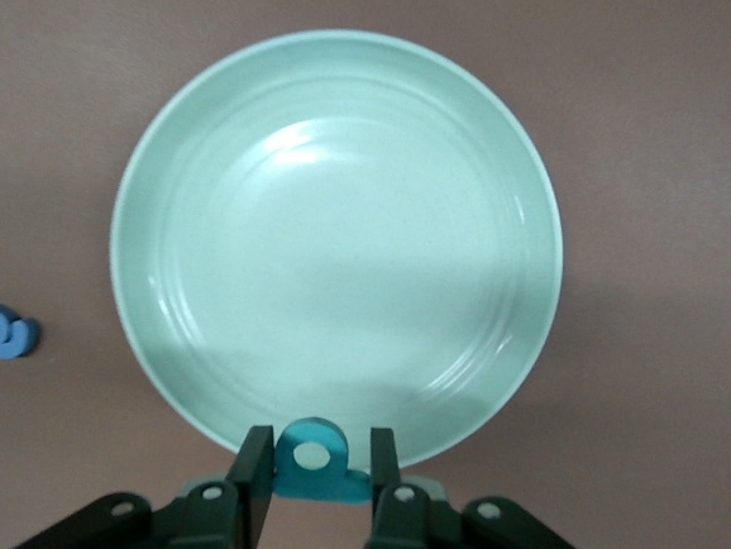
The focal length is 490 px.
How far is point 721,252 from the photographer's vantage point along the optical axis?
24.8cm

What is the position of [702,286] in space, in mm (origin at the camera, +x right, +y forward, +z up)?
(172, 251, -6)

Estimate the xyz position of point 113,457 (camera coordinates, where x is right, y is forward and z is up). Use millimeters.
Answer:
(-135, 257, -98)

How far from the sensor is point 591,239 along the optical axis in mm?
245

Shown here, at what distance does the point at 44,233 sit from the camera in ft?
0.77

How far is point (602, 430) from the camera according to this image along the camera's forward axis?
10.35 inches

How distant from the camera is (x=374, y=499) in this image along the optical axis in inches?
4.85

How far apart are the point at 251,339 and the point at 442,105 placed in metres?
0.14

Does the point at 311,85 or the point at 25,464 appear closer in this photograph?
the point at 311,85

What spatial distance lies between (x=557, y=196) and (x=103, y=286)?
0.23m

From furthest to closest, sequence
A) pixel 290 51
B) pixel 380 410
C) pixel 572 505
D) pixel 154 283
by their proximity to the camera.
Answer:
pixel 572 505
pixel 380 410
pixel 154 283
pixel 290 51

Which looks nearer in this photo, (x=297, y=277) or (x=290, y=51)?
(x=290, y=51)

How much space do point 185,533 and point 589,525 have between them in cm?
25.5

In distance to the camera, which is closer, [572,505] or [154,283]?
[154,283]

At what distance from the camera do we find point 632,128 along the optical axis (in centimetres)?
23.6

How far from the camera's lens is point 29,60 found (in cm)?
22.1

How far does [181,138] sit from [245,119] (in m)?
0.03

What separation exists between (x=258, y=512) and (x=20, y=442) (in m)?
0.20

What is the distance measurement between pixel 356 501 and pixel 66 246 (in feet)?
0.62

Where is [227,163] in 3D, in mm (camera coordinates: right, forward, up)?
(-64, 224, 51)

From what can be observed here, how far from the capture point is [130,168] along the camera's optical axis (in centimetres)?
20.5

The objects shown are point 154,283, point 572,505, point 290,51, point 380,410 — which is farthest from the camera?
point 572,505

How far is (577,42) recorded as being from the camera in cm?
22.8
